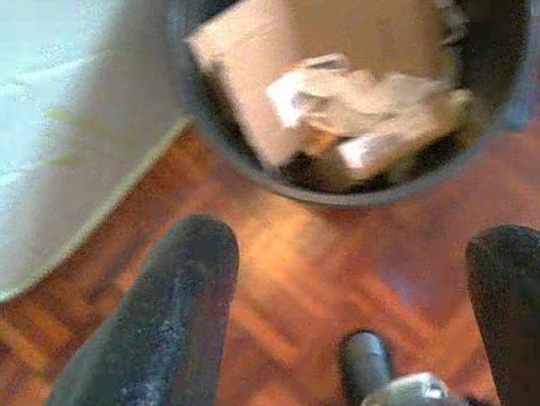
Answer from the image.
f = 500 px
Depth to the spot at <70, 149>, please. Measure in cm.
52.5 centimeters, roughly.
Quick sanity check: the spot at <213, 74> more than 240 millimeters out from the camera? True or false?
true
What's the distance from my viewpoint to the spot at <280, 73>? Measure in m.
Somewhere near 0.496 meters.
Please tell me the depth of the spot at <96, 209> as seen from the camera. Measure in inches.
Around 26.2 inches.
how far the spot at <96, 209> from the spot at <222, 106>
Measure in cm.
Just about 28.4 centimeters.
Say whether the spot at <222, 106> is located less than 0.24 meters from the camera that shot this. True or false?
false
